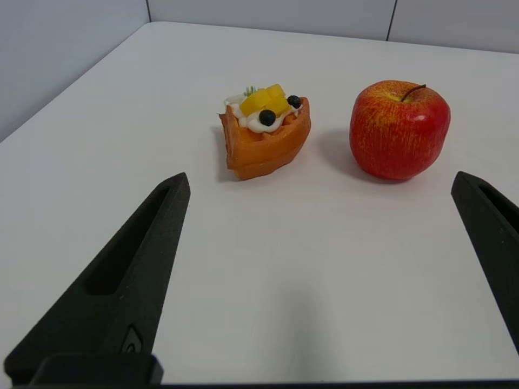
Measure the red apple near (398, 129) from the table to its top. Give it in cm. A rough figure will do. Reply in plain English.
It stands 7 centimeters high.

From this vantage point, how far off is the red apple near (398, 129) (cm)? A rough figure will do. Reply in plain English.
26 centimeters.

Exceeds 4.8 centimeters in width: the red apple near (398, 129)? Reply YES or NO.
YES

